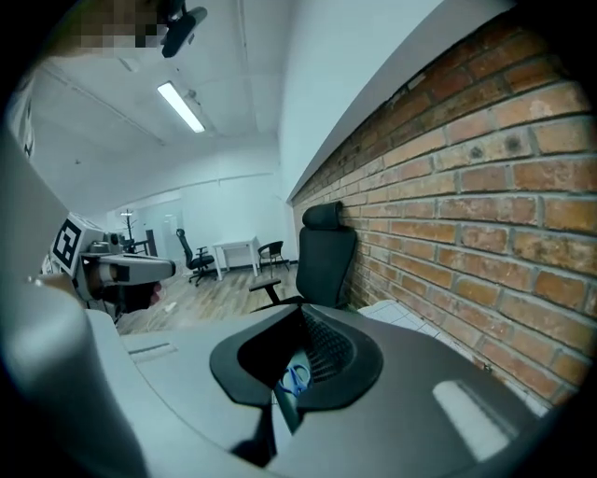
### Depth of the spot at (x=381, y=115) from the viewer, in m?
0.356

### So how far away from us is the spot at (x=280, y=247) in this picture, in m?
2.628

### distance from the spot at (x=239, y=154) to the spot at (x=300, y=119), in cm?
246.0

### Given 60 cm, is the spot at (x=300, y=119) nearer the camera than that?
nope

